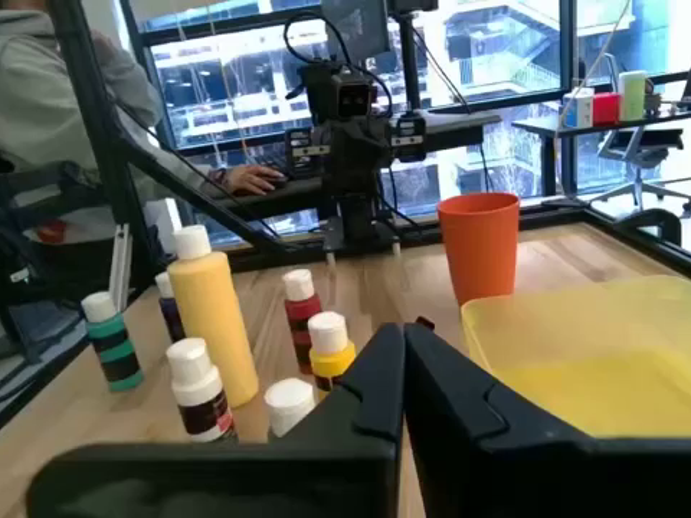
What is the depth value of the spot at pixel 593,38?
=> 133.7 inches
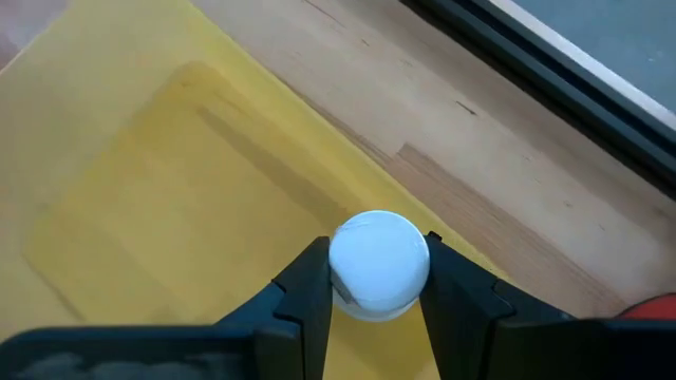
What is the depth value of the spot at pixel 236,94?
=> 8.5 inches
